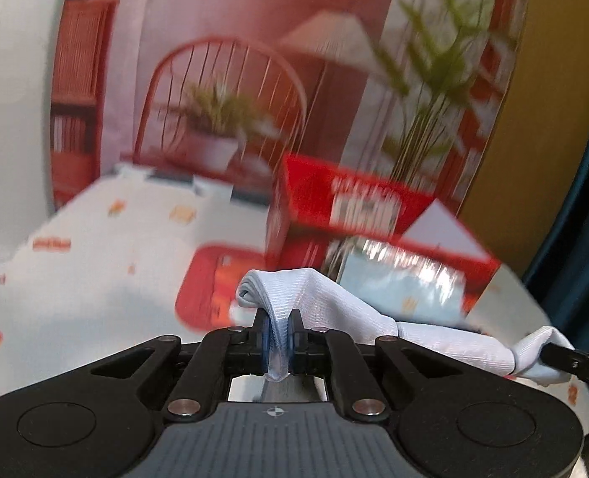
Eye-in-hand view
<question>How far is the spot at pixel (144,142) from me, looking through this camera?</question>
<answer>approx. 0.706 meters</answer>
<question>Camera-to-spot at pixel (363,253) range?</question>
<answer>approx. 0.328 meters</answer>
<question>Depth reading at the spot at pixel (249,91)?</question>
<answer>approx. 0.659 meters</answer>
